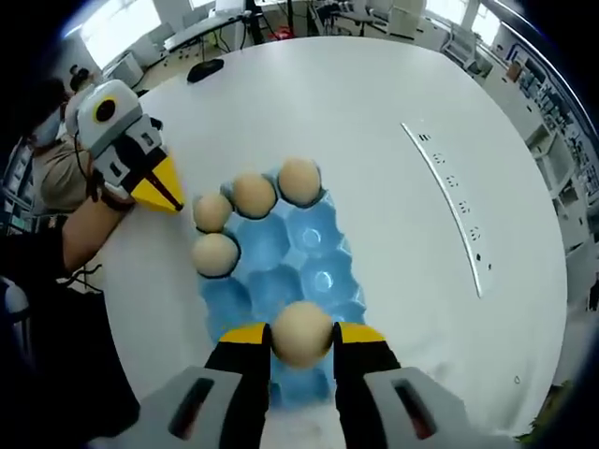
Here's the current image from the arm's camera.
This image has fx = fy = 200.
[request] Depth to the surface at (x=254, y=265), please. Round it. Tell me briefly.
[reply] The surface at (x=254, y=265) is at a depth of 18 centimetres.
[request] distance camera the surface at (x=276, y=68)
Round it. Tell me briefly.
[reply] The surface at (x=276, y=68) has a depth from the camera of 32 centimetres.
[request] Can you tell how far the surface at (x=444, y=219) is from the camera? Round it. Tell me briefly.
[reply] The z-distance from the camera to the surface at (x=444, y=219) is 22 centimetres.
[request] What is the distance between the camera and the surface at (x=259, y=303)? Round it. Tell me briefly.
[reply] The distance between the lens and the surface at (x=259, y=303) is 17 centimetres.
